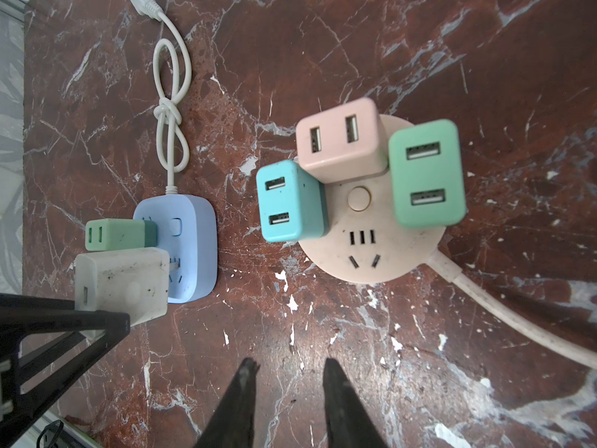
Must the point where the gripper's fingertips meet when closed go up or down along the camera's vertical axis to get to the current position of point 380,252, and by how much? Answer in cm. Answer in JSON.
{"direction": "up", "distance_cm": 3.5}

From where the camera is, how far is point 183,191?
0.274 metres

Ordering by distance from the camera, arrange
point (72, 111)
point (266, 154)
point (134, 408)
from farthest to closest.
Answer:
point (72, 111)
point (134, 408)
point (266, 154)

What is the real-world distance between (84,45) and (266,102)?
1.202ft

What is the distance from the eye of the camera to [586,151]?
14.3cm

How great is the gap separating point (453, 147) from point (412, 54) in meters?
0.112

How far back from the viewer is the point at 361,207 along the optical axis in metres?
0.162

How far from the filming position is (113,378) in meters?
0.326

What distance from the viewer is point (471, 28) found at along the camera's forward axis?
0.165 metres

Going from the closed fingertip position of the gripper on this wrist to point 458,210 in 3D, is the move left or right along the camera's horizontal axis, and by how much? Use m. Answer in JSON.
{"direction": "right", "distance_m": 0.068}

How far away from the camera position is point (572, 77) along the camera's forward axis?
0.145m

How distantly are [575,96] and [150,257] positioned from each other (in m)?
0.285

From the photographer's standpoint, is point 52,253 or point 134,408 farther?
point 52,253

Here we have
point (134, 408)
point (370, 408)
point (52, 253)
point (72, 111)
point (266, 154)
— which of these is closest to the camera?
point (370, 408)

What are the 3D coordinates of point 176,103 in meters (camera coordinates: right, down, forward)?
(-0.130, -0.119, 0.261)

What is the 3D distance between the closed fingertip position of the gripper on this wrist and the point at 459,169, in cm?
9.9

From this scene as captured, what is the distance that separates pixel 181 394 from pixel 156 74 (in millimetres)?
344

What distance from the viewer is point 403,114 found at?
0.592 feet

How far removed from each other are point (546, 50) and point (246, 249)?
0.237m

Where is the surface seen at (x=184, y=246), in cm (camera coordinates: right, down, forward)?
(-10.5, 1.9, 22.8)

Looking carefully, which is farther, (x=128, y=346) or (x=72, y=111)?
(x=72, y=111)

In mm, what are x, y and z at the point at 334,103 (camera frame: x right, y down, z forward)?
(28, -89, 202)

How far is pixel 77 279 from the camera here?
17.4cm

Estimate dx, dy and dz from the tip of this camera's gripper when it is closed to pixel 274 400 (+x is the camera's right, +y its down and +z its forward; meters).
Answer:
(-0.016, 0.094, 0.126)

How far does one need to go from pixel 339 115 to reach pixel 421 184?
1.90 inches

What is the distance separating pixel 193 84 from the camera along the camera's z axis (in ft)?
0.885

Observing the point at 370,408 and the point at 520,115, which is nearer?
the point at 520,115
